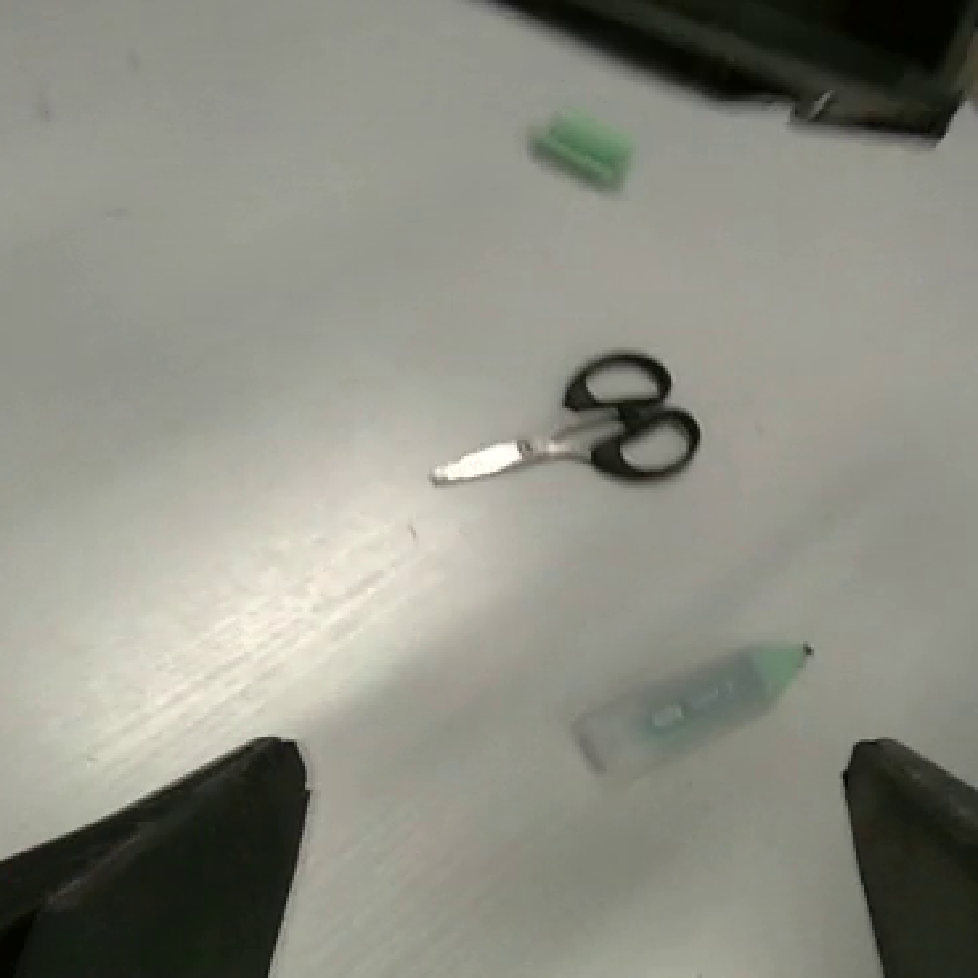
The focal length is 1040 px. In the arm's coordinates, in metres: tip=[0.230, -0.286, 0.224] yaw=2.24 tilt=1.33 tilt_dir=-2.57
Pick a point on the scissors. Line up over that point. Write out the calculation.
Scissors: at (621, 406)
Going straight down, the gripper lands at: (376, 952)
Offset right in the image ≈ 0.081 m
Offset up in the image ≈ 0.223 m
Image right, in the arm's axes = (cos(yaw), sin(yaw)) = (cos(2.24), sin(2.24)) = (-0.620, 0.784)
Image up, in the arm's axes = (-sin(yaw), cos(yaw)) = (-0.784, -0.620)
Move = offset right * image right + offset up * image up = 0.081 * (-0.620, 0.784) + 0.223 * (-0.784, -0.620) = (-0.225, -0.075) m
New position = tip + move = (0.230, -0.286) + (-0.225, -0.075) = (0.005, -0.361) m
Length of the move = sqrt((-0.225)^2 + (-0.075)^2) = 0.237 m
Lined up to begin with (within 0.02 m)? 0.237 >= 0.02, so no
